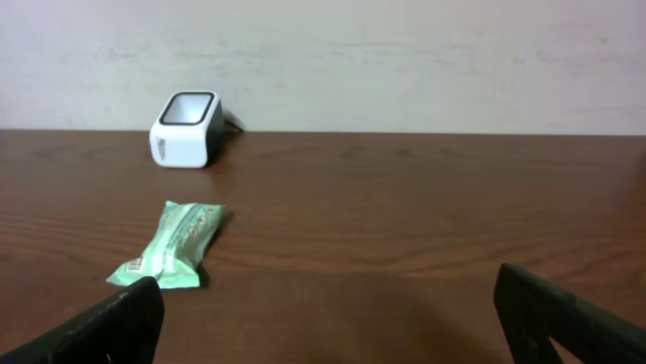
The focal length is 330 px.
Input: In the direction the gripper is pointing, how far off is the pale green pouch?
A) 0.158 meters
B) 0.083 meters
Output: A)
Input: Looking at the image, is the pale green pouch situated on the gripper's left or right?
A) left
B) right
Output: A)
